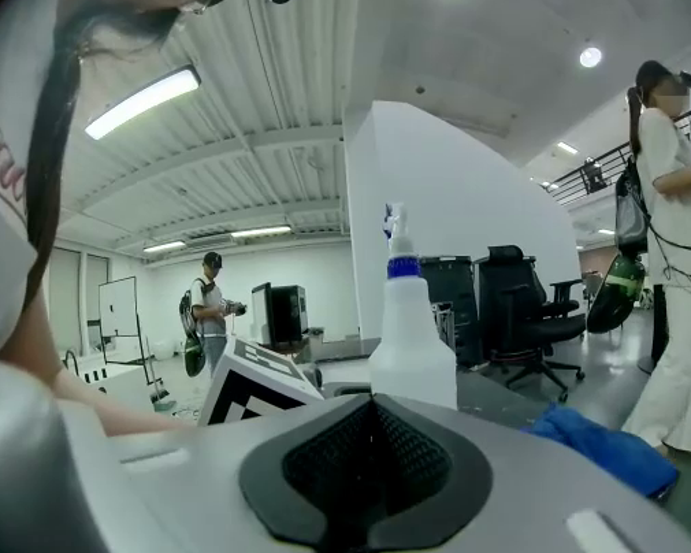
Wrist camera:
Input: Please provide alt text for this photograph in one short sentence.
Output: A white spray bottle stands in a large indoor workspace with people and an office chair in the background.
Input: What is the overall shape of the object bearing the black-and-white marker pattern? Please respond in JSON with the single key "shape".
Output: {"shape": "box"}
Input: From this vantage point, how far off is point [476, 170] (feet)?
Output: 7.3 ft.
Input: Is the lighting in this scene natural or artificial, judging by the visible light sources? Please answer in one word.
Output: Artificial
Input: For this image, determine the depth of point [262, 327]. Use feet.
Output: 4.3 ft.
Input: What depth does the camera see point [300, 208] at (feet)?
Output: 11.5 ft.
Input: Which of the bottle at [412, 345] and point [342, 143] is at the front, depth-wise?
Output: The bottle at [412, 345].
